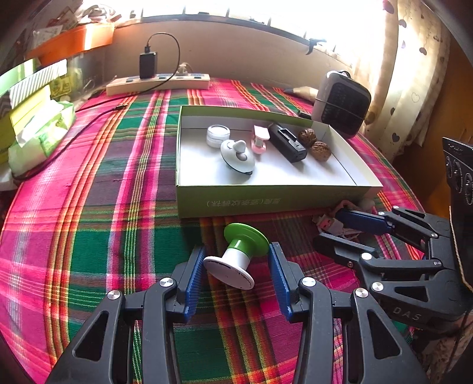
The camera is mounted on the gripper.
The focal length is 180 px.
the small jar depth value (cm): 20
width (the small jar) (cm): 3
